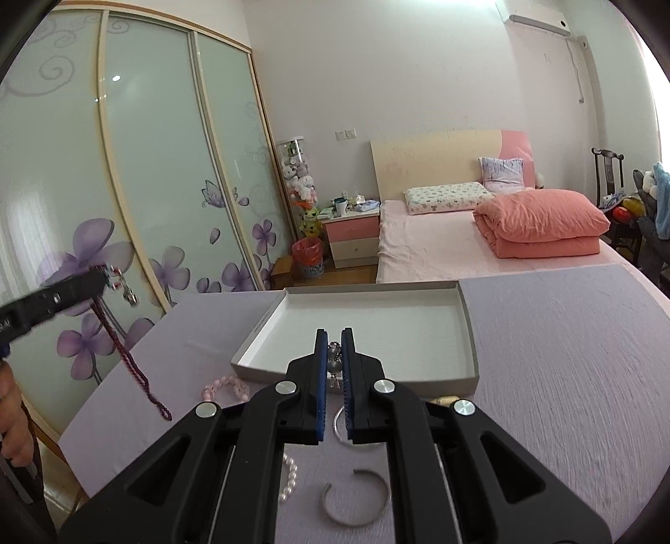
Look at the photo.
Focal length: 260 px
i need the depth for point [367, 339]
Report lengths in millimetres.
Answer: 371 millimetres
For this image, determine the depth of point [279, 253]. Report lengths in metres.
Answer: 2.215 metres
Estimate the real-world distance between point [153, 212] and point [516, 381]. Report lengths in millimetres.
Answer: 1400 millimetres
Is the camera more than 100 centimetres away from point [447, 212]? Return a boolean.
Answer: True
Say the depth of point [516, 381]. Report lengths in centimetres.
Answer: 23.4 centimetres
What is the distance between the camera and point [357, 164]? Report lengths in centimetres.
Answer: 212.4 centimetres
